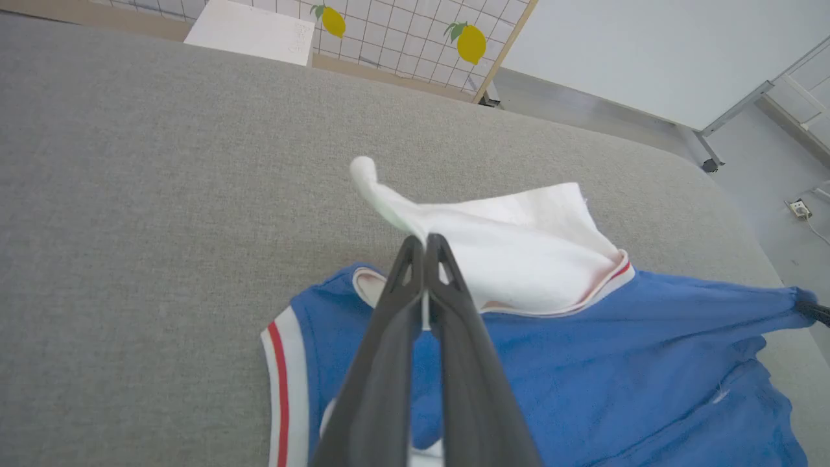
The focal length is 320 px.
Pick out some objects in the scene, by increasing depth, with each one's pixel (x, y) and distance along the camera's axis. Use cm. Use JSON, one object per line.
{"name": "white board", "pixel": [225, 25], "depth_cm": 62.9}
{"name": "white tiled panel", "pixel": [403, 38], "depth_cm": 76.6}
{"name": "white board", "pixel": [687, 63], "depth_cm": 107.4}

